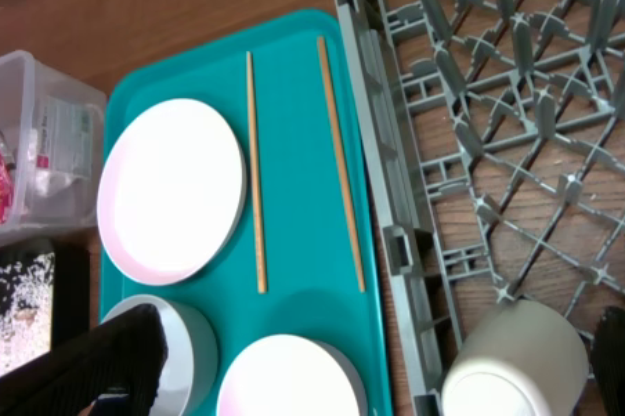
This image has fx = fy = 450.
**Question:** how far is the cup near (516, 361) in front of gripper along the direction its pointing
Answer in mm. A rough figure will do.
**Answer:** 91mm

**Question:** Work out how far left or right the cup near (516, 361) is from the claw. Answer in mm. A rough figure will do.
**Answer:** Right by 70mm

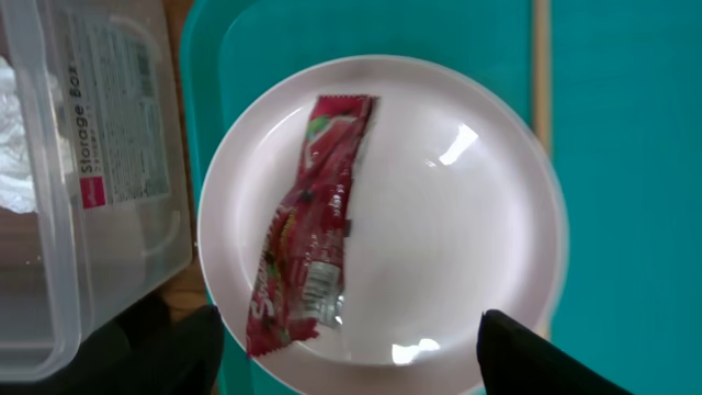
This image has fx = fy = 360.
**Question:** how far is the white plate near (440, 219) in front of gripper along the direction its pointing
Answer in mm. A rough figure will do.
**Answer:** 97mm

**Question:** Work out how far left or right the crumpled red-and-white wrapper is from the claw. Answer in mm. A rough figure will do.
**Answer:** Left by 22mm

